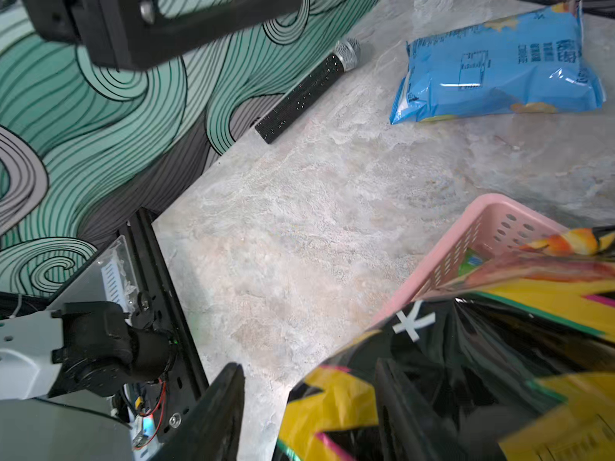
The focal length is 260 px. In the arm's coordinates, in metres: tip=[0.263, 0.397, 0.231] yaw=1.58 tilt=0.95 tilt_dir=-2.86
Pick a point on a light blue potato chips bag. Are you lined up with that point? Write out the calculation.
Light blue potato chips bag: pixel (509, 64)
Where the gripper would land, going straight down: (379, 364)
Error right in the picture ≈ 0.180 m
Error up in the picture ≈ 0.280 m
Picture right, in the arm's axes = (cos(yaw), sin(yaw)) = (cos(1.58), sin(1.58)) = (-0.009, 1.000)
Picture up, in the arm's axes = (-sin(yaw), cos(yaw)) = (-1.000, -0.009)
Move = error right × picture right + error up × picture up = 0.180 × (-0.009, 1.000) + 0.280 × (-1.000, -0.009) = (-0.282, 0.177) m
Goal = tip + move = (0.263, 0.397) + (-0.282, 0.177) = (-0.019, 0.574) m
Distance to move = √((-0.282)² + 0.177²) = 0.333 m
Lined up (within 0.02 m)? 0.333 ≥ 0.02, so no
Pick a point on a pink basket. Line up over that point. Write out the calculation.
Pink basket: pixel (496, 224)
Where the gripper would land, going straight down: (379, 364)
Error right in the picture ≈ 0.129 m
Error up in the picture ≈ 0.116 m
Picture right, in the arm's axes = (cos(yaw), sin(yaw)) = (cos(1.58), sin(1.58)) = (-0.009, 1.000)
Picture up, in the arm's axes = (-sin(yaw), cos(yaw)) = (-1.000, -0.009)
Move = error right × picture right + error up × picture up = 0.129 × (-0.009, 1.000) + 0.116 × (-1.000, -0.009) = (-0.117, 0.128) m
Goal = tip + move = (0.263, 0.397) + (-0.117, 0.128) = (0.146, 0.525) m
Distance to move = √((-0.117)² + 0.128²) = 0.173 m
Lined up before the move (within 0.02 m)? 0.173 ≥ 0.02, so no
